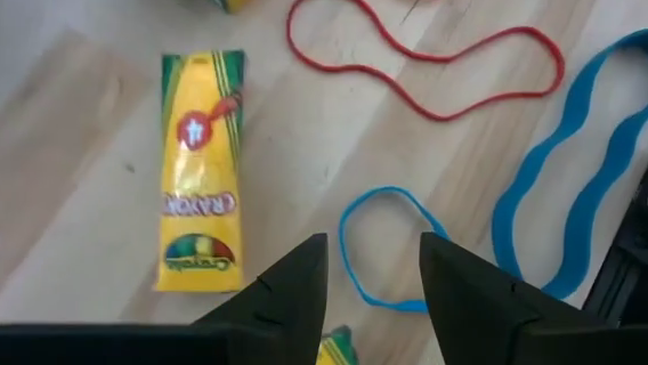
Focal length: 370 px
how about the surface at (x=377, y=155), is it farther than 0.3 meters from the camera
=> no
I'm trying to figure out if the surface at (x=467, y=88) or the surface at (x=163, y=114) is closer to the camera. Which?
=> the surface at (x=163, y=114)
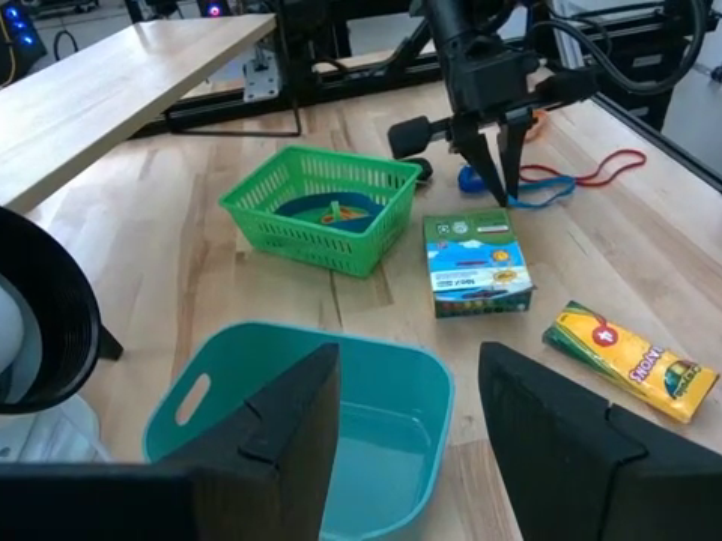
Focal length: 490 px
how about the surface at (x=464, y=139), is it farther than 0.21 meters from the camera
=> yes
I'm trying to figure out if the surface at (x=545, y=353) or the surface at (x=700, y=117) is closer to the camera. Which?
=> the surface at (x=545, y=353)
